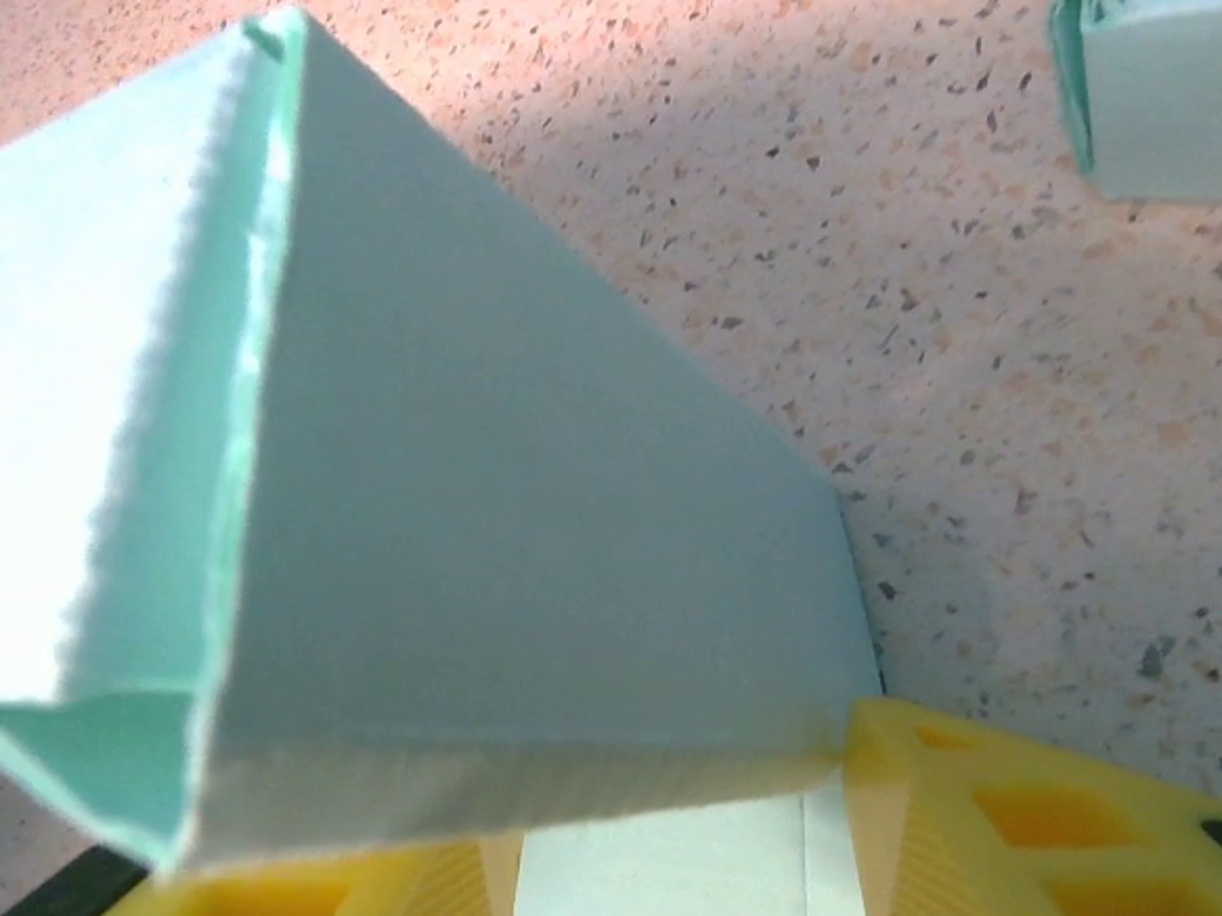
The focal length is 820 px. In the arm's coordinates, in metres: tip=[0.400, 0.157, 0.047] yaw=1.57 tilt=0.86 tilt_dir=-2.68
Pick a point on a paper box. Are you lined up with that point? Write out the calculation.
Paper box: at (1195, 28)
Spot straight below the gripper: (795, 721)
Gap right in the image ≈ 0.061 m
Gap up in the image ≈ 0.068 m
Image right, in the arm's axes = (cos(yaw), sin(yaw)) = (cos(1.57), sin(1.57)) = (0.001, 1.000)
Image up, in the arm's axes = (-sin(yaw), cos(yaw)) = (-1.000, 0.001)
Move = gap right × image right + gap up × image up = 0.061 × (0.001, 1.000) + 0.068 × (-1.000, 0.001) = (-0.068, 0.061) m
Target = tip + move = (0.400, 0.157) + (-0.068, 0.061) = (0.332, 0.218) m
Length of the move = √((-0.068)² + 0.061²) = 0.091 m
Lined up (within 0.02 m)? 0.091 ≥ 0.02, so no
